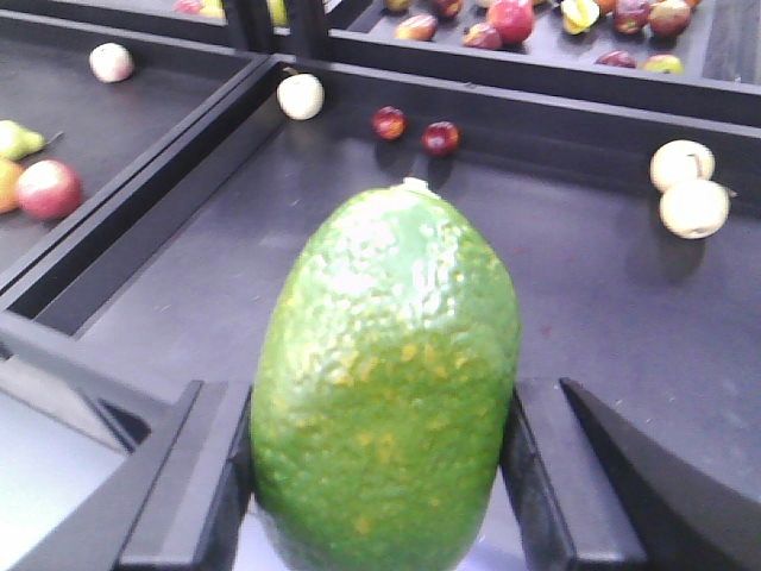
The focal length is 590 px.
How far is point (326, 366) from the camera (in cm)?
11.3
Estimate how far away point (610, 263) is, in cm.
83.0
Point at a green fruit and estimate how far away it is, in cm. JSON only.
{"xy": [387, 374], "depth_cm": 11.1}
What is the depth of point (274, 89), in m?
1.170
